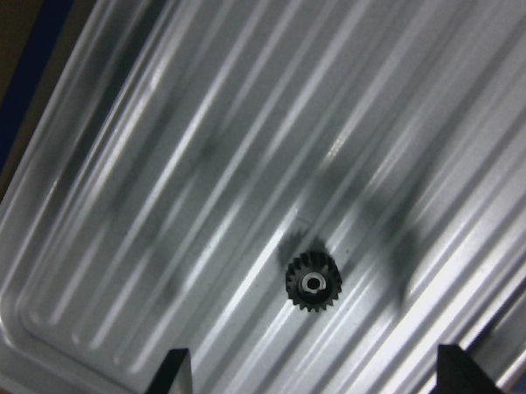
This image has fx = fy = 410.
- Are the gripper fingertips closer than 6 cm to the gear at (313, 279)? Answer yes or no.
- Yes
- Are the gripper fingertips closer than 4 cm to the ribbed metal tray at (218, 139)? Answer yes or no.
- No
